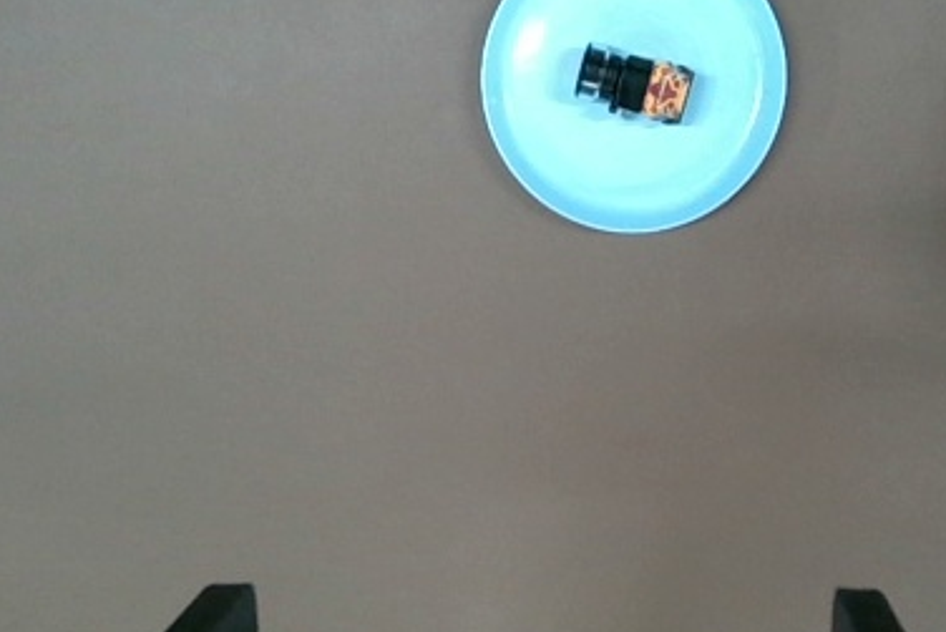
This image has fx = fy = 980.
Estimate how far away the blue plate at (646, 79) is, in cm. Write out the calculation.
Real size ≈ 18.7 cm
Edges: (481, 79), (786, 79)
Size in the image = 786 − 481 = 305 px
Depth = focal length × real size ÷ size in the image = 980 × 18.7 ÷ 305 = 60.1 cm
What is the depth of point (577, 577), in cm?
67.4
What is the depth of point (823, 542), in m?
0.663
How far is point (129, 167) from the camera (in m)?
0.632
